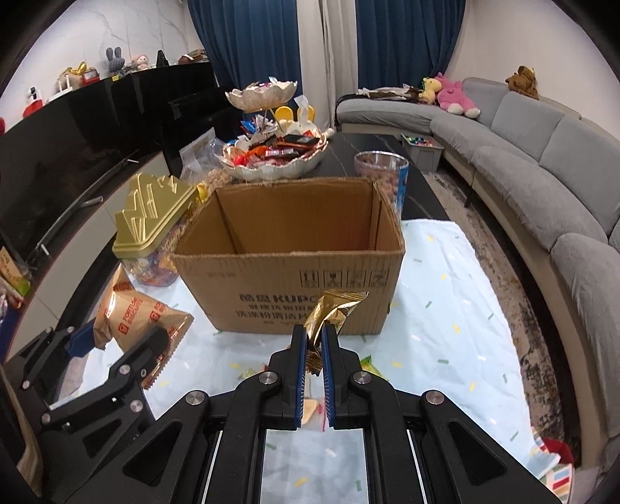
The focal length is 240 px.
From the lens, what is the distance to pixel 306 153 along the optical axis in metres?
0.504

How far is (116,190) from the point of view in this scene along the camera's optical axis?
979mm

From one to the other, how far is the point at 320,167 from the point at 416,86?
230.5cm

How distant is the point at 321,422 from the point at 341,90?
9.079 ft

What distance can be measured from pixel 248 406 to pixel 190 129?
2102mm

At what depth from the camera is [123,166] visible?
4.026ft

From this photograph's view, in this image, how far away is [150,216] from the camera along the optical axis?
34.9 cm

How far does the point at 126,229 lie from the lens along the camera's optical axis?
31.7cm

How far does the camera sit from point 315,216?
13.45 inches

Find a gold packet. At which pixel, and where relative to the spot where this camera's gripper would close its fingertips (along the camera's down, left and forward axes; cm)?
(333, 310), offset (-1.3, -1.0, -0.3)

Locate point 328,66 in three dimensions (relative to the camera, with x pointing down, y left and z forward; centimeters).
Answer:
(-203.4, -15.3, 179.0)

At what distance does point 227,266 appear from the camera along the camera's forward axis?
217 millimetres

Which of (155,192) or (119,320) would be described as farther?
(155,192)

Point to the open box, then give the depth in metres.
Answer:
(287, 268), 0.213 metres

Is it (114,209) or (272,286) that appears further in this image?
(114,209)

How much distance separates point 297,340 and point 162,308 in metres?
0.102

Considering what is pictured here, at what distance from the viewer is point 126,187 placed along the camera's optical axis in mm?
1065

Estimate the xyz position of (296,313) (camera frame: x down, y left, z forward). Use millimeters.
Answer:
(54, 20, 270)

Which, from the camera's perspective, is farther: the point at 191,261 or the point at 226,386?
the point at 226,386
